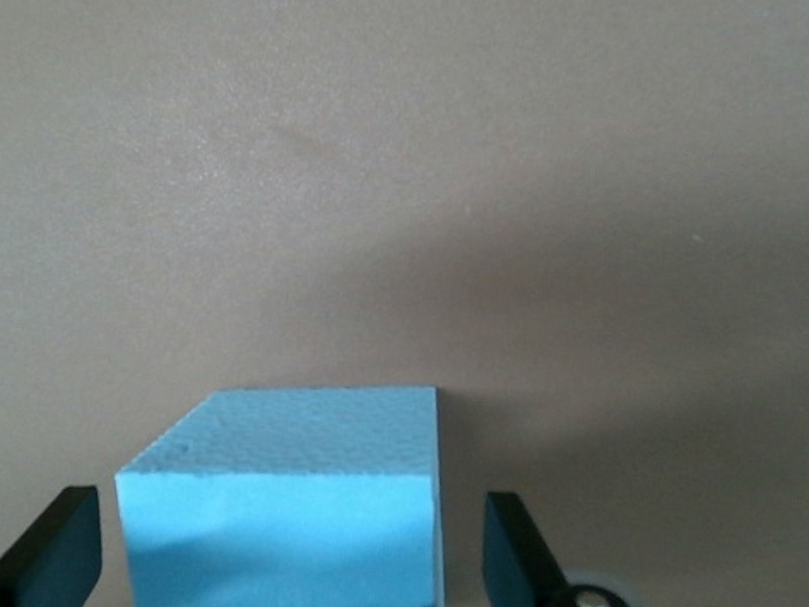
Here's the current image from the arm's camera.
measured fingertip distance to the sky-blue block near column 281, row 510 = 5 cm
